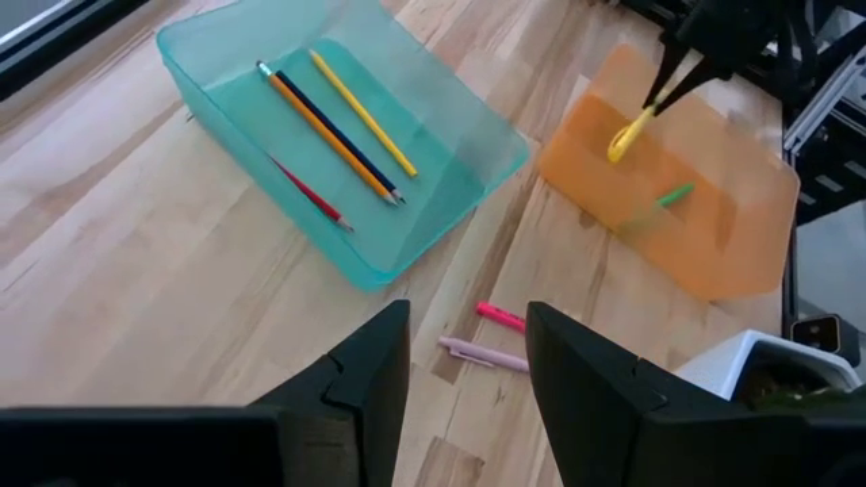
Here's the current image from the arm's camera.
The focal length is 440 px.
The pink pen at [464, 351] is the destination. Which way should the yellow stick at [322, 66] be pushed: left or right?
right

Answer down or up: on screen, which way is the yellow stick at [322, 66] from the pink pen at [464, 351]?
up

